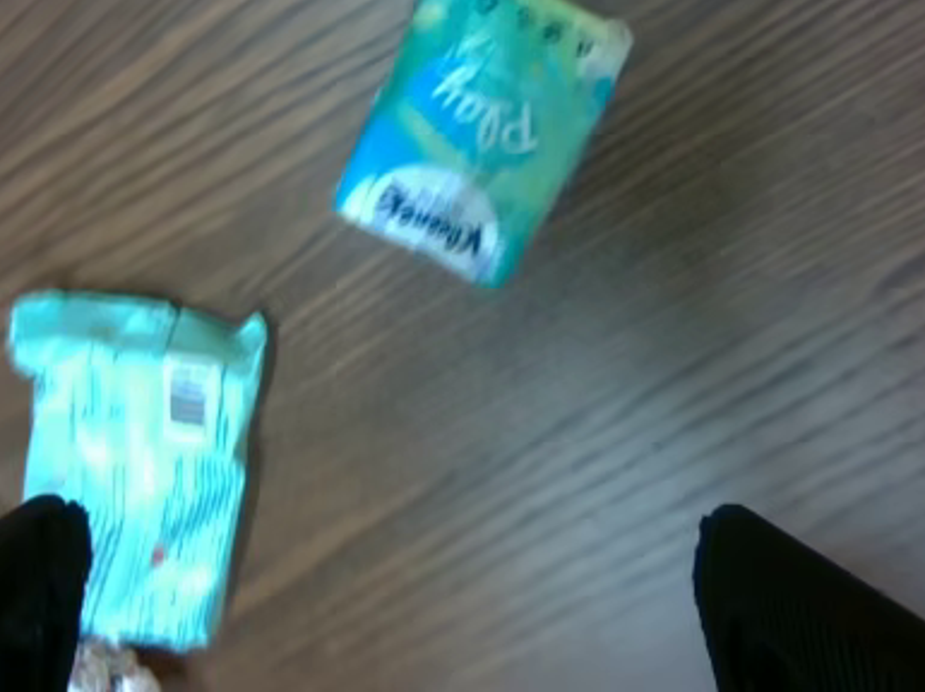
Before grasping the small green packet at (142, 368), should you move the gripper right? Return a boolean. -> False
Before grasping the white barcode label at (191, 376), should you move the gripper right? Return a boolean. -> False
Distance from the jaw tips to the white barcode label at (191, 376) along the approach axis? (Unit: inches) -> 5.1 in.
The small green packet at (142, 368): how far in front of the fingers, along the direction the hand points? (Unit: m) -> 0.131 m.
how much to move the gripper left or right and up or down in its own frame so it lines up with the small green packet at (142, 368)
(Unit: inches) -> Left: 3.2 in, down: 2.3 in.
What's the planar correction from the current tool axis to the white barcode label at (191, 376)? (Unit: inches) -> Left: 2.6 in, down: 2.4 in.
